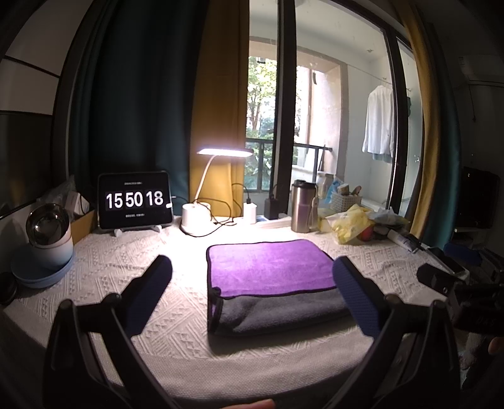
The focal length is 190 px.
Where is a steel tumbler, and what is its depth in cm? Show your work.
Position in the image: (303, 206)
Opposite edges: (291, 206), (317, 206)
Size in the image = 317 - 291 = 26 px
Actual size ≈ 8.4 cm
Distance from the camera = focal length · actual size / size in the image = 190 · 8.4 / 26 = 61.4 cm
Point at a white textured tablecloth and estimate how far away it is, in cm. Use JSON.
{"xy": [126, 267], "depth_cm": 33.9}
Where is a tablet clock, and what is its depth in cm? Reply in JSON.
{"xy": [135, 200], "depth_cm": 52.7}
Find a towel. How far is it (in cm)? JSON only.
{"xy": [271, 271], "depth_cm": 39.2}
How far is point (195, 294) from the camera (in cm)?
30.9
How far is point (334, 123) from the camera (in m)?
2.277
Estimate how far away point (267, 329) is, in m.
0.230
